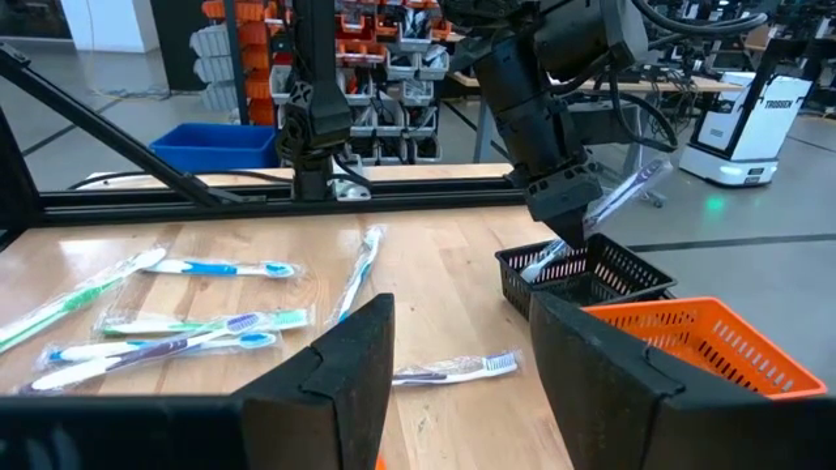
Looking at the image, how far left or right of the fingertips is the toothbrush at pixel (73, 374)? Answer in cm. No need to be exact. 29 centimeters left
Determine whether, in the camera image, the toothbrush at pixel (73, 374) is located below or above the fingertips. below
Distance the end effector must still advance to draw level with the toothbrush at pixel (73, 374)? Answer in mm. about 182 millimeters
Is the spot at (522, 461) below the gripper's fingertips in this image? yes
